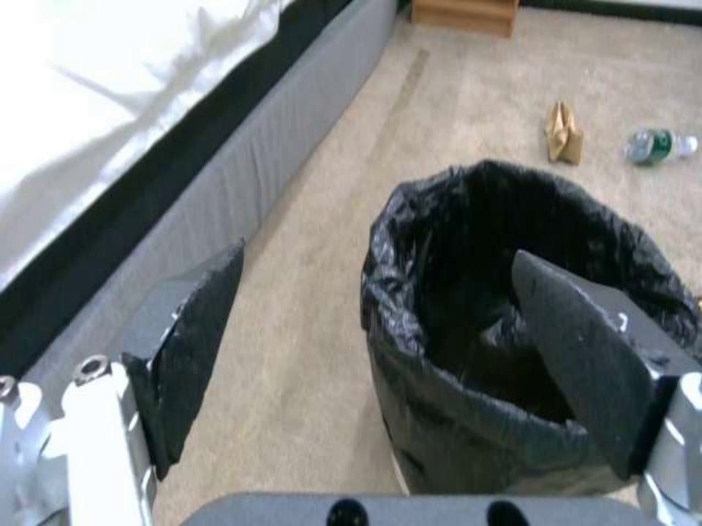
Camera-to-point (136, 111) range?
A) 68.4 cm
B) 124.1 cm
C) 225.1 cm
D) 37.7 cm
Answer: D) 37.7 cm
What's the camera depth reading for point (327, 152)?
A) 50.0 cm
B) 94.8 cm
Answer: B) 94.8 cm
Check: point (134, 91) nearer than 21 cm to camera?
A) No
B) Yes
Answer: A) No
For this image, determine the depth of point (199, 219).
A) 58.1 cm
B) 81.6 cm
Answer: A) 58.1 cm
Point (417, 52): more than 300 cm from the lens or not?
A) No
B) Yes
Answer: A) No
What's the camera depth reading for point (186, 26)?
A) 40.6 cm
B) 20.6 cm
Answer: A) 40.6 cm
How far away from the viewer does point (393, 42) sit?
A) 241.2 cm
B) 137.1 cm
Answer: B) 137.1 cm
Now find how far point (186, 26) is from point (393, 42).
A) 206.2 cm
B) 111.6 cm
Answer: B) 111.6 cm
